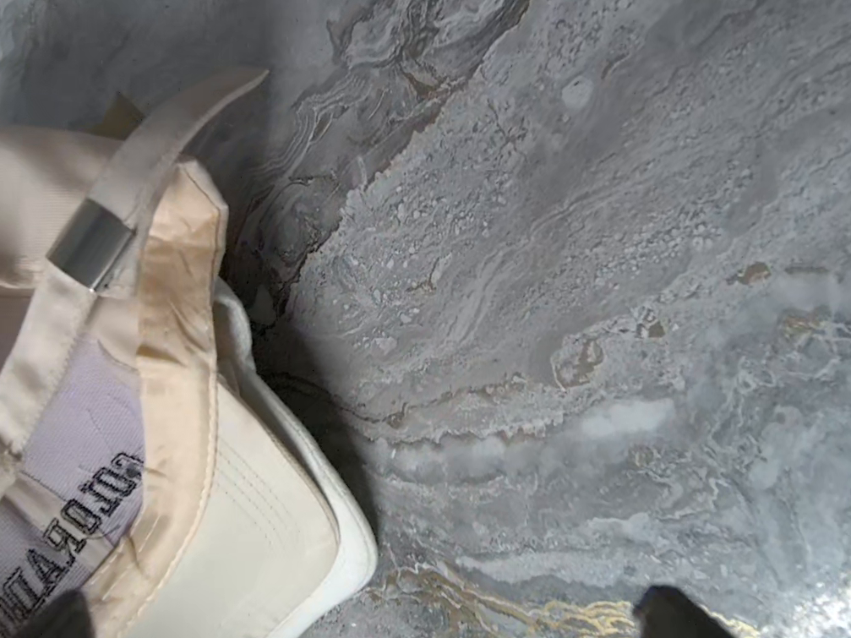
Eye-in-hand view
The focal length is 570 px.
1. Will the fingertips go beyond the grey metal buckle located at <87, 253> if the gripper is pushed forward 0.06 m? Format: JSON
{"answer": false}
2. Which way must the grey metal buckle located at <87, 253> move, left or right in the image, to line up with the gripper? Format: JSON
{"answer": "right"}
